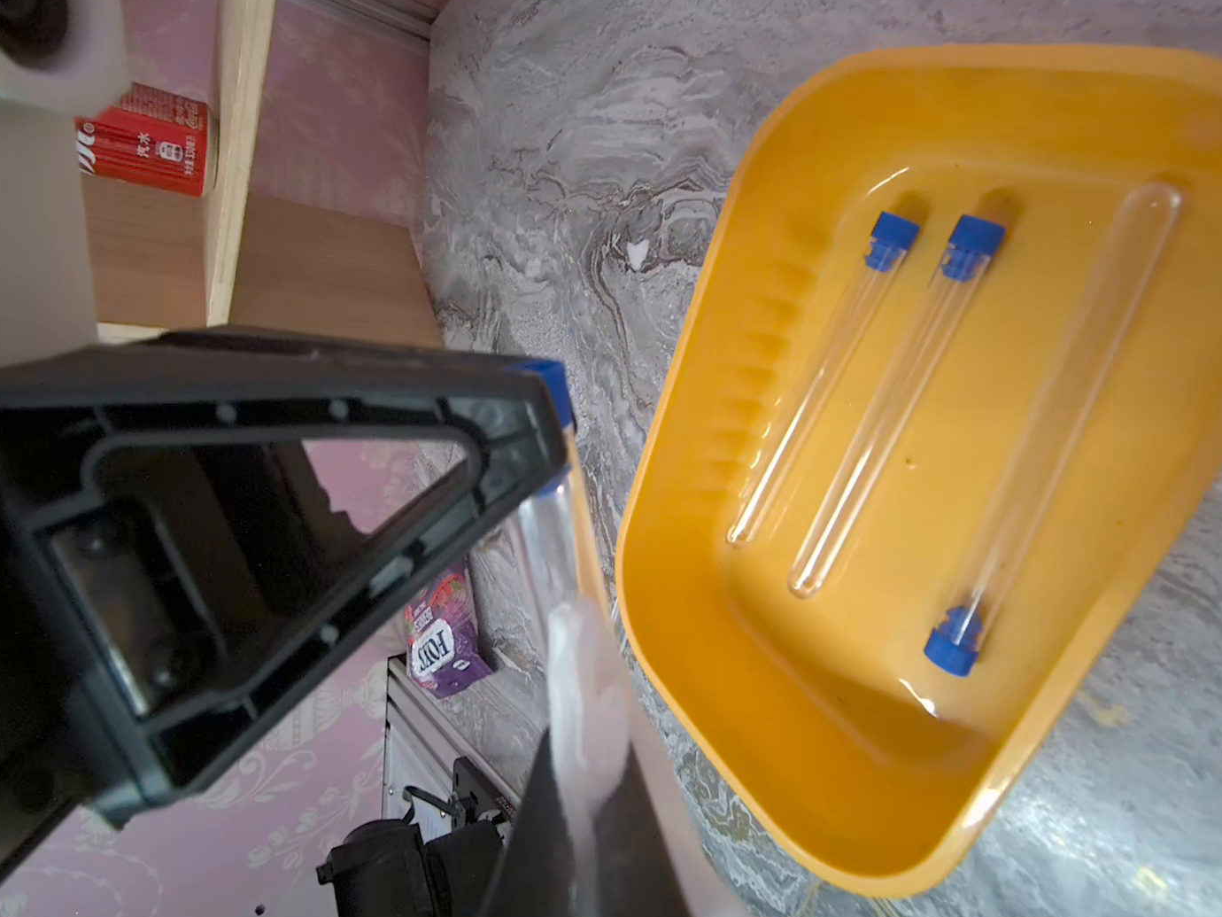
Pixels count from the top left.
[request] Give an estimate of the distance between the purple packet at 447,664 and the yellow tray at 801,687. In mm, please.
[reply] ~362mm
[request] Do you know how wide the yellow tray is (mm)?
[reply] ~164mm
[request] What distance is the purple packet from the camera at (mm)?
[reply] ~542mm
